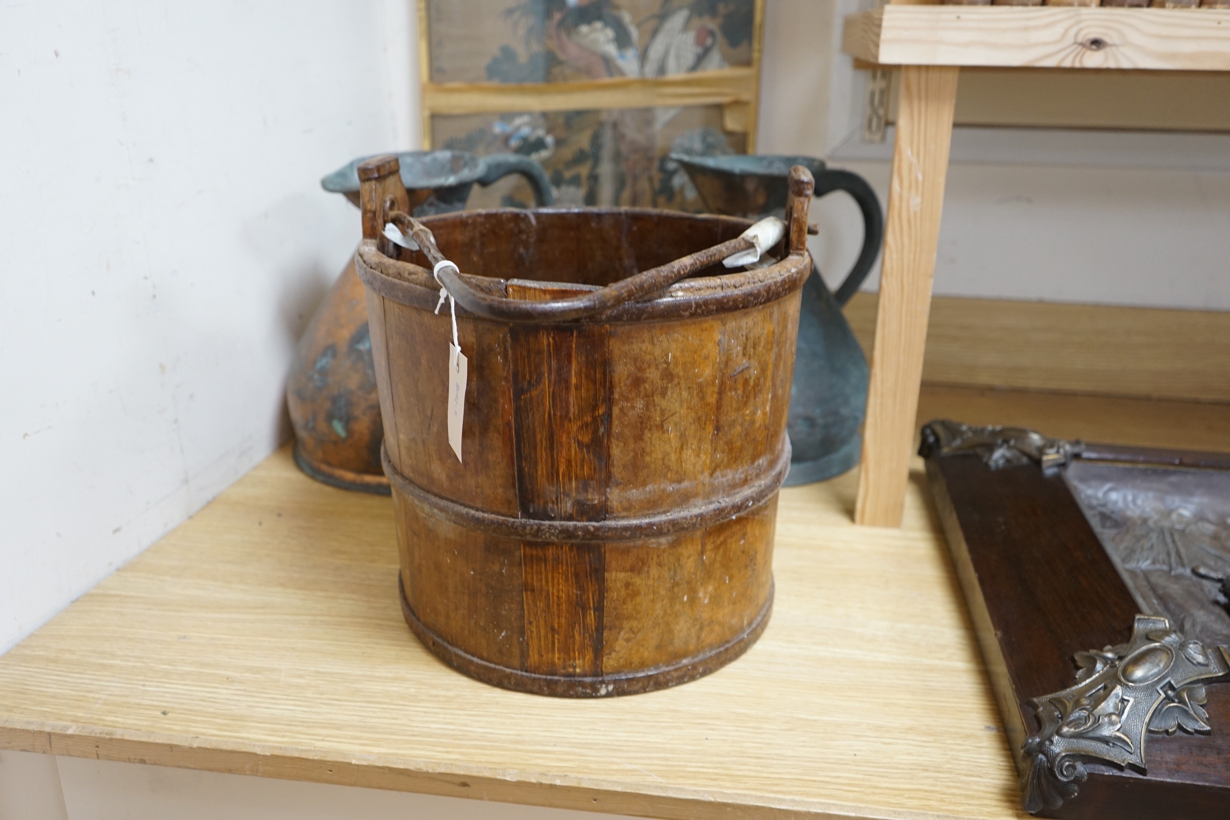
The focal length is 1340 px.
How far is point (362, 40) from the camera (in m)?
1.48
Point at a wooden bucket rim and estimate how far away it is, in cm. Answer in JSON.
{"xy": [657, 307], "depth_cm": 84.4}
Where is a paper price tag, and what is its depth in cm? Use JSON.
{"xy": [456, 396], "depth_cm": 87.1}
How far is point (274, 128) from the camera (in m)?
1.30
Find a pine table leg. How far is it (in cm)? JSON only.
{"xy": [906, 290], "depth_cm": 112.1}
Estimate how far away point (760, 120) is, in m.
1.51
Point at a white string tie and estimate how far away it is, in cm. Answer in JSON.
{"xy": [447, 295], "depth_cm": 85.8}
